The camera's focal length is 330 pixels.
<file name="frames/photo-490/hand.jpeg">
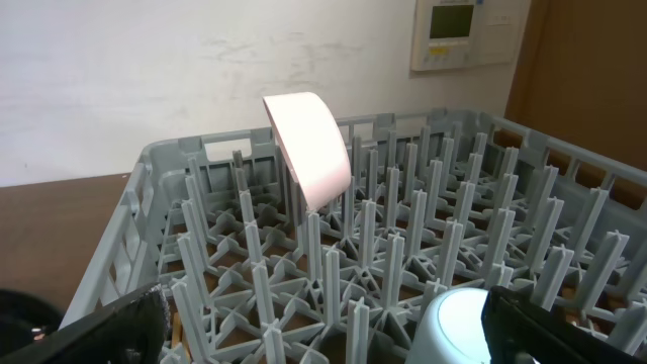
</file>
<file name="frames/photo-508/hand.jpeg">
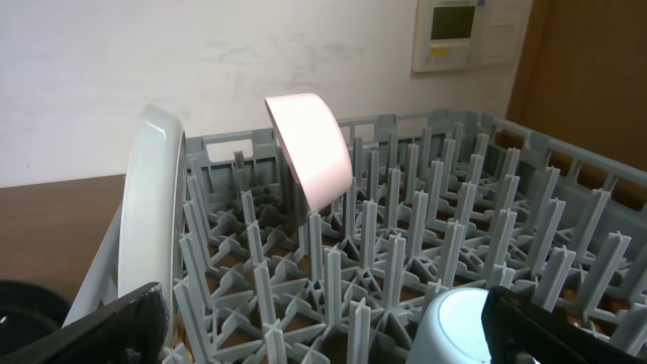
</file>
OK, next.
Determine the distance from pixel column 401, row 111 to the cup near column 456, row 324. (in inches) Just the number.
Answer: 21.3
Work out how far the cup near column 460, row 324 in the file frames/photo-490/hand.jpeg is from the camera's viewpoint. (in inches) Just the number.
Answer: 6.7
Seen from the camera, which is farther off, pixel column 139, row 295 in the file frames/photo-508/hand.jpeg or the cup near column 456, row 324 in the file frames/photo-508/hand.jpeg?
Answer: cup near column 456, row 324 in the file frames/photo-508/hand.jpeg
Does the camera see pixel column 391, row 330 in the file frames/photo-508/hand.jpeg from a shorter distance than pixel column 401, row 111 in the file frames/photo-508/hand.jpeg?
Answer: Yes.
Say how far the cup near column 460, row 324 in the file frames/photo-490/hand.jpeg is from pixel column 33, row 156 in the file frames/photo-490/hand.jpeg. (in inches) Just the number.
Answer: 26.5
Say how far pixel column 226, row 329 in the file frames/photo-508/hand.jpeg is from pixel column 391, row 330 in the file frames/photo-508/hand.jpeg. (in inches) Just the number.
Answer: 5.5
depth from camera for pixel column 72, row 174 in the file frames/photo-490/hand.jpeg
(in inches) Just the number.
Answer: 22.3
